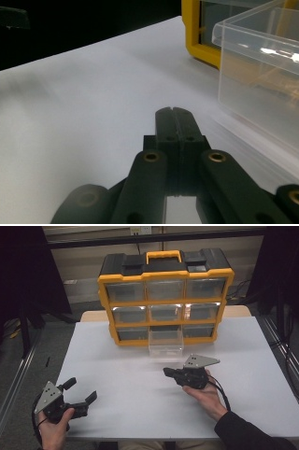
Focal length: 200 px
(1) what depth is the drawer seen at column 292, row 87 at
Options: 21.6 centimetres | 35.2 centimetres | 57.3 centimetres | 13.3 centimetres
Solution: 13.3 centimetres
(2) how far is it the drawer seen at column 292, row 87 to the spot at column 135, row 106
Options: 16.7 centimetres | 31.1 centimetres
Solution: 16.7 centimetres
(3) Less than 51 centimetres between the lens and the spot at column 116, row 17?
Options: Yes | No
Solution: No
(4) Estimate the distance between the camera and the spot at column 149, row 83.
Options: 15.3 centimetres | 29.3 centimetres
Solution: 29.3 centimetres
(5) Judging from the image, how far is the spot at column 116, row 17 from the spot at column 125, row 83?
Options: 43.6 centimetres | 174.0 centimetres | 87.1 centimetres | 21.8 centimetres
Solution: 43.6 centimetres
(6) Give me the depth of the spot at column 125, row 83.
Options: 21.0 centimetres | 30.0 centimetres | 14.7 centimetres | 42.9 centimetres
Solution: 30.0 centimetres
